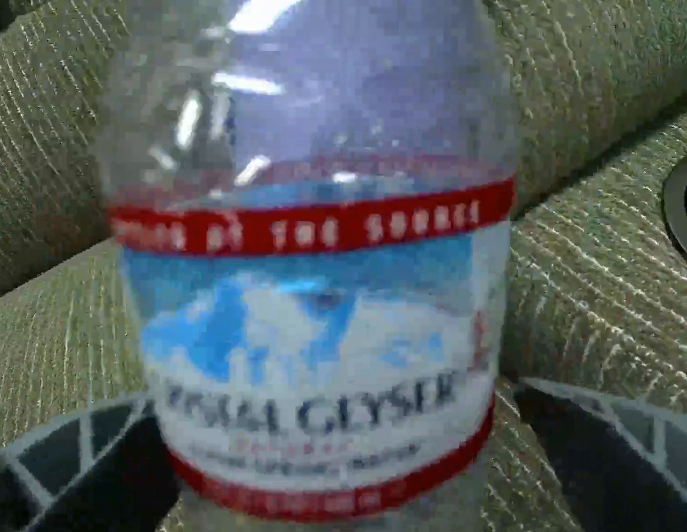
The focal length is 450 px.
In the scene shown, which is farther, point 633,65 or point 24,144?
point 24,144

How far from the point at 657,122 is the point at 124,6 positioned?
36.1 cm

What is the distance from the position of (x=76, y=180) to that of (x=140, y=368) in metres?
0.192

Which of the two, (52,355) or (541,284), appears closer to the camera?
(541,284)

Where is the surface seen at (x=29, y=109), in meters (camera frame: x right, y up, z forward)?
(-0.234, 0.115, 0.312)

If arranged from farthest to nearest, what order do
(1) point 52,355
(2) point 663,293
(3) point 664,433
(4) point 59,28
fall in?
1. (4) point 59,28
2. (1) point 52,355
3. (2) point 663,293
4. (3) point 664,433

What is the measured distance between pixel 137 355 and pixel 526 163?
0.212 m

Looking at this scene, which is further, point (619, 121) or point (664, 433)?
point (619, 121)

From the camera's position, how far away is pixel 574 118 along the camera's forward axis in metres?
0.155

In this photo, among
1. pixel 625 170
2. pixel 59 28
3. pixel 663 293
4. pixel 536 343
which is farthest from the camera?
pixel 59 28

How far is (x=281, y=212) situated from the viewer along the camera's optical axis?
0.186 feet

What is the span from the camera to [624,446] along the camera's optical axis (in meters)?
0.071

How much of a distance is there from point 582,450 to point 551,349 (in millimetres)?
67

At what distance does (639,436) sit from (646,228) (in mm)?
104

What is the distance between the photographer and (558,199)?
0.171m

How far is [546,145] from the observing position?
15.6 centimetres

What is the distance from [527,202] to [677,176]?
0.064m

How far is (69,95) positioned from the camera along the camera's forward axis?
31.7cm

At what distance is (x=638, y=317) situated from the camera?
130 millimetres

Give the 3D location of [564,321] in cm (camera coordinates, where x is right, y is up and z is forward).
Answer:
(7.4, -1.9, 14.4)

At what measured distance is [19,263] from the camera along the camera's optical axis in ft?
1.167

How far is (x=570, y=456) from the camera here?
88 millimetres

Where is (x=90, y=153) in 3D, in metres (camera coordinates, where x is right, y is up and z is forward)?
(-0.196, 0.086, 0.337)
